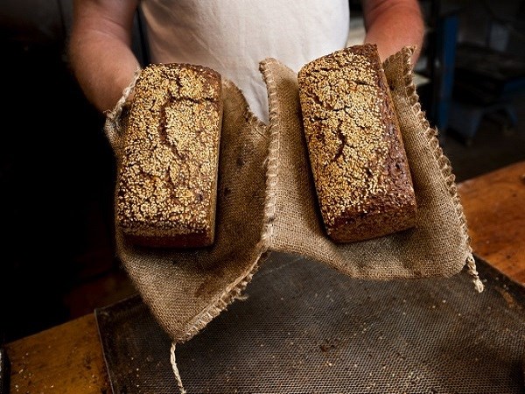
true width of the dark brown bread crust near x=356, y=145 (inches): 4.5
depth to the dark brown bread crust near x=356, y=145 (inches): 34.7
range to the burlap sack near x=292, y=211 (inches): 34.6
